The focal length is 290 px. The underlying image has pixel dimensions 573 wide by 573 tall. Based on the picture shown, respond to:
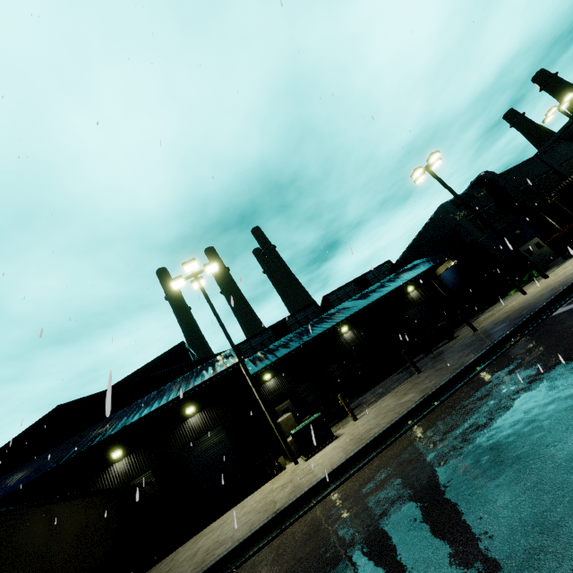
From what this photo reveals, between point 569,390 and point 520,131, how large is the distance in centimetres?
8172

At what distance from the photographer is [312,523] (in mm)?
5820

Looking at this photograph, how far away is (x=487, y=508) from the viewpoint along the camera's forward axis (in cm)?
318

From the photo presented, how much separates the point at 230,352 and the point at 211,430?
5453mm

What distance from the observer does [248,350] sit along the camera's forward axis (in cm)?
3147

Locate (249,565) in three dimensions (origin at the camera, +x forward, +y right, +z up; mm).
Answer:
(5828, -756, -5673)

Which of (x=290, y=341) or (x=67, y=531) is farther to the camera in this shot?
(x=290, y=341)

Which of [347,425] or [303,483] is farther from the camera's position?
[347,425]

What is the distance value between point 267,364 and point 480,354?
1550cm

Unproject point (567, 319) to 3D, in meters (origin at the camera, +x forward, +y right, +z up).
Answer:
(7.82, 7.66, -0.89)

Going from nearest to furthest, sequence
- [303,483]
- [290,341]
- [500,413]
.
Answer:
1. [500,413]
2. [303,483]
3. [290,341]

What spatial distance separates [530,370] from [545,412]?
2304mm

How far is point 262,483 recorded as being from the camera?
20094mm

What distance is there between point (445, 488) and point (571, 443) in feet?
5.41

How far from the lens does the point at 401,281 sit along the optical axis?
2700cm

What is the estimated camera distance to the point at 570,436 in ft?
11.2

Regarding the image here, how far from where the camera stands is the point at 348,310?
26.4 metres

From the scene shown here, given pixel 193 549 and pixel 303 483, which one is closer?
pixel 303 483

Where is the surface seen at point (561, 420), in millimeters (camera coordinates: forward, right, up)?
(3822, 3673, -1786)

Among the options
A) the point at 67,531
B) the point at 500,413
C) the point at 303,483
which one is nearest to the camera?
the point at 500,413

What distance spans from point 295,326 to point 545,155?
35623 millimetres

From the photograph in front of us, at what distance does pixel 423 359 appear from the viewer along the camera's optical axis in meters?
18.9

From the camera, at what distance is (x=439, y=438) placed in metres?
5.79
